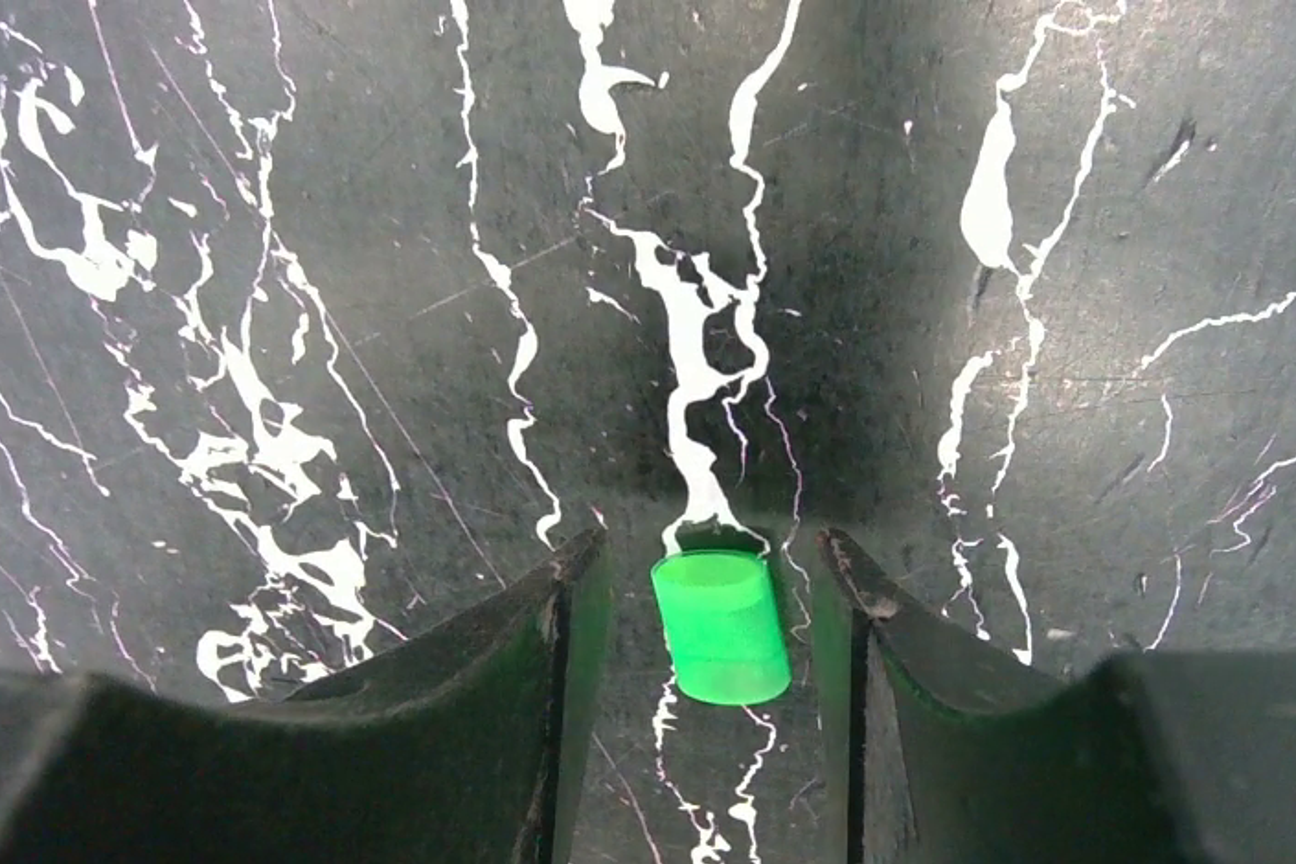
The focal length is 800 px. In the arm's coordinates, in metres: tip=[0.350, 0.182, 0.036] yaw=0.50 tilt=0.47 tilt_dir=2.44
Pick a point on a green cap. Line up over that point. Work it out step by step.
Green cap: pixel (712, 583)
Spot straight below the gripper: (729, 488)
Gap right in the image ≈ -0.001 m
Gap up in the image ≈ -0.015 m
Image right, in the arm's axes = (cos(yaw), sin(yaw)) = (cos(0.50), sin(0.50)) = (0.878, 0.479)
Image up, in the arm's axes = (-sin(yaw), cos(yaw)) = (-0.479, 0.878)
Move = gap right × image right + gap up × image up = -0.001 × (0.878, 0.479) + (-0.015) × (-0.479, 0.878) = (0.006, -0.014) m
Goal = tip + move = (0.350, 0.182) + (0.006, -0.014) = (0.356, 0.168) m
Distance to move = √(0.006² + (-0.014)²) = 0.015 m
Lined up before moving (within 0.02 m)? 0.015 < 0.02, so yes
